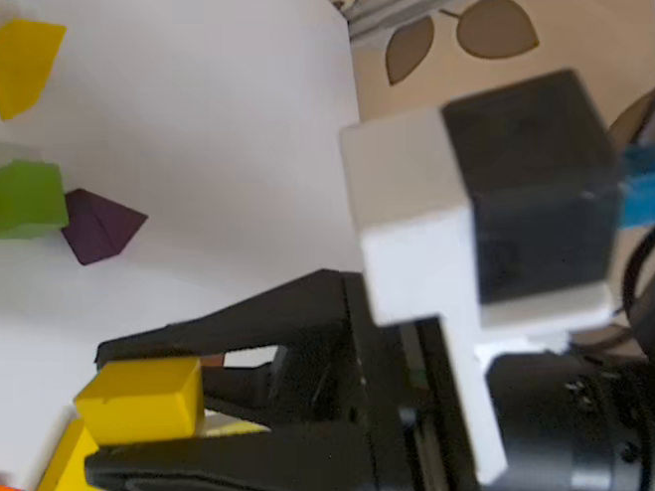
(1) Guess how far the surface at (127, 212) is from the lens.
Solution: 366 mm
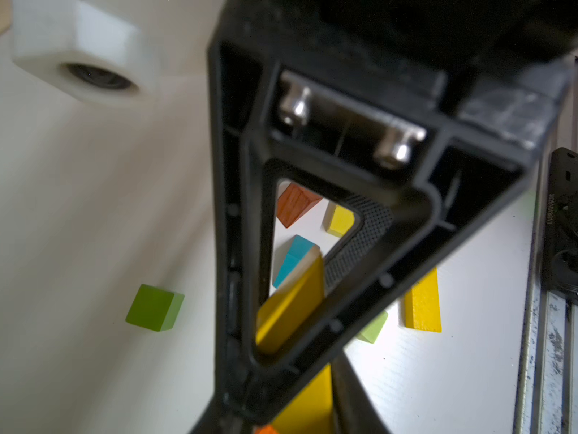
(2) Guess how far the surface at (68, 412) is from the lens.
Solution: 201 mm
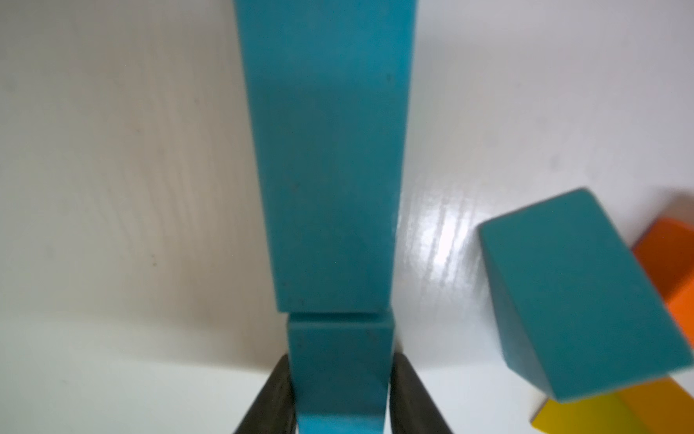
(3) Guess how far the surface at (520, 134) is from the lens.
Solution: 63 mm
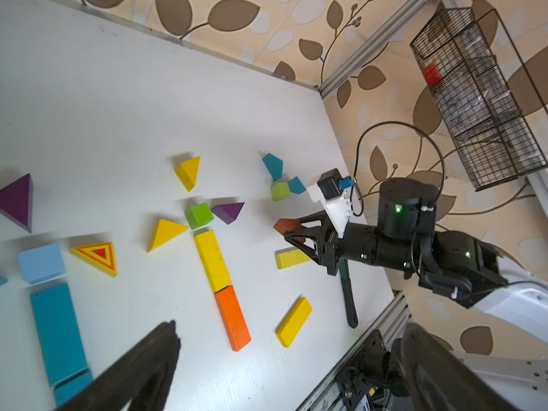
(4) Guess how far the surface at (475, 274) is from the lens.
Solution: 253 mm
